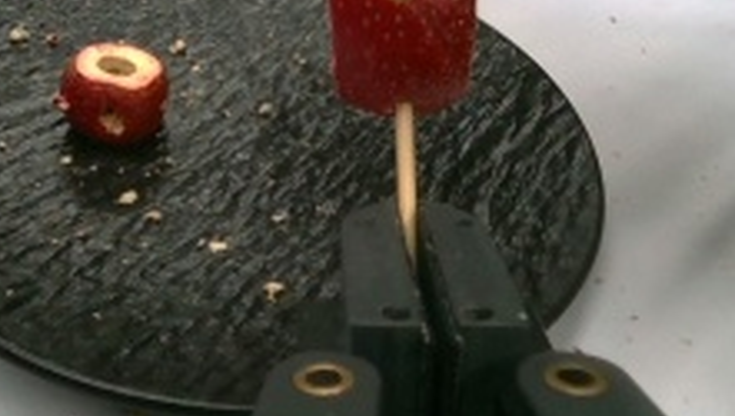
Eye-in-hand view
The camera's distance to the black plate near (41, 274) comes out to 16.3 cm.
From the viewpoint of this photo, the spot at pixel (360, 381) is 7.1 cm away.
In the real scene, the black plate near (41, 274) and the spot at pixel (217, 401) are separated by 5.6 cm, point to point.
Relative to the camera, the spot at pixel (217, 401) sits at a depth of 14.1 cm.
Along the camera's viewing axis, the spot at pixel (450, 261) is 9.0 cm out.
